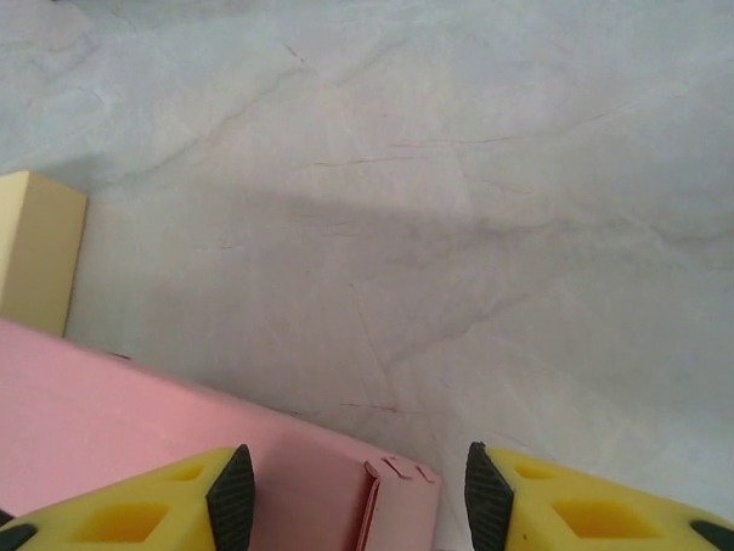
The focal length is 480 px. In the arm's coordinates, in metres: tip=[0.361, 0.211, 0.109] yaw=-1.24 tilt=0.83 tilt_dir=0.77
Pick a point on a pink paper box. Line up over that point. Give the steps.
Pink paper box: at (68, 419)
Going straight down, the gripper lands at: (360, 473)
Offset right in the image ~ -0.081 m
Offset up in the image ~ 0.012 m
Image right, in the arm's axes = (cos(yaw), sin(yaw)) = (cos(-1.24), sin(-1.24)) = (0.325, -0.946)
Image up, in the arm's axes = (-sin(yaw), cos(yaw)) = (0.946, 0.325)
Move = offset right * image right + offset up * image up = -0.081 * (0.325, -0.946) + 0.012 * (0.946, 0.325) = (-0.015, 0.081) m
Goal = tip + move = (0.361, 0.211) + (-0.015, 0.081) = (0.346, 0.292) m
Length of the move = sqrt((-0.015)**2 + 0.081**2) = 0.082 m
Lined up before moving (within 0.02 m)? 0.082 >= 0.02, so no
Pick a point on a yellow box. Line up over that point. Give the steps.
Yellow box: at (24, 215)
Going straight down, the gripper lands at: (360, 473)
Offset right in the image ~ -0.245 m
Offset up in the image ~ 0.132 m
Image right, in the arm's axes = (cos(yaw), sin(yaw)) = (cos(-1.24), sin(-1.24)) = (0.325, -0.946)
Image up, in the arm's axes = (-sin(yaw), cos(yaw)) = (0.946, 0.325)
Move = offset right * image right + offset up * image up = -0.245 * (0.325, -0.946) + 0.132 * (0.946, 0.325) = (0.045, 0.275) m
Goal = tip + move = (0.361, 0.211) + (0.045, 0.275) = (0.406, 0.486) m
Length of the move = sqrt(0.045**2 + 0.275**2) = 0.279 m
Lined up before moving (within 0.02 m)? 0.279 >= 0.02, so no
